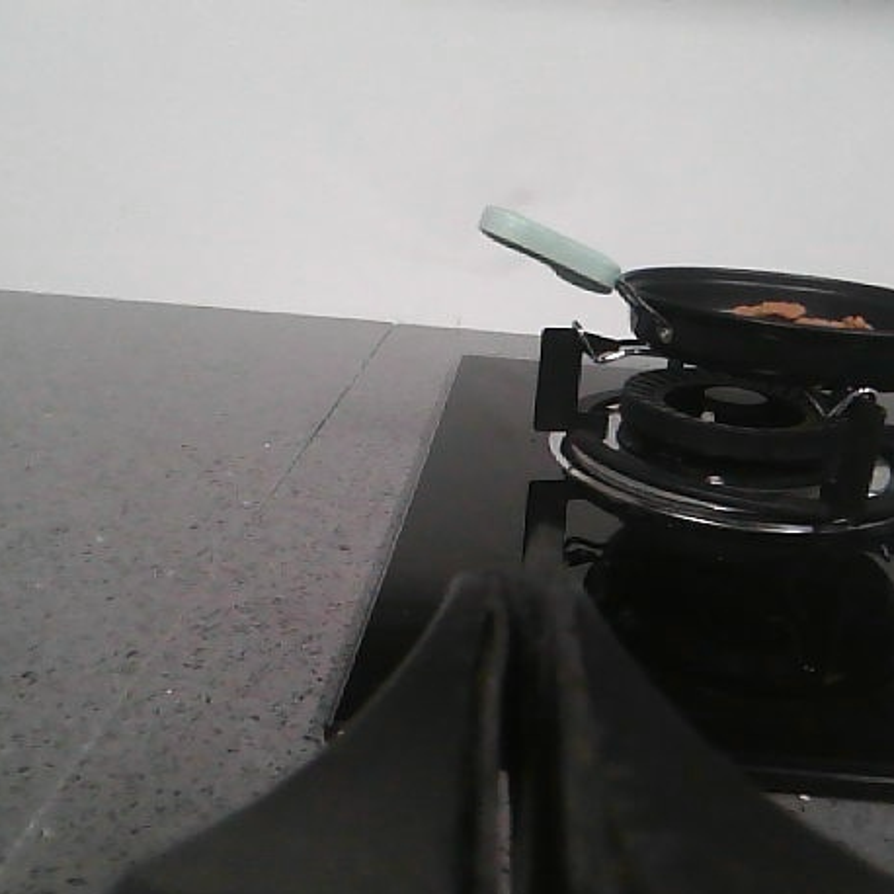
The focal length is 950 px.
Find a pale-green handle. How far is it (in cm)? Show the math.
Pixel: (549, 250)
Edges: (480, 216), (617, 283)
Span in pixels = √((617 - 480)² + (283 - 216)²) = 153 px
Real span ≈ 6.4 cm
Distance from the camera = focal length · real span / span in pixels = 950 · 6.4 / 153 = 39.7 cm
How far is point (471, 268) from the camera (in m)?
0.73
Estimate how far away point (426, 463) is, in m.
0.45
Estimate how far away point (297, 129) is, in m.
0.70
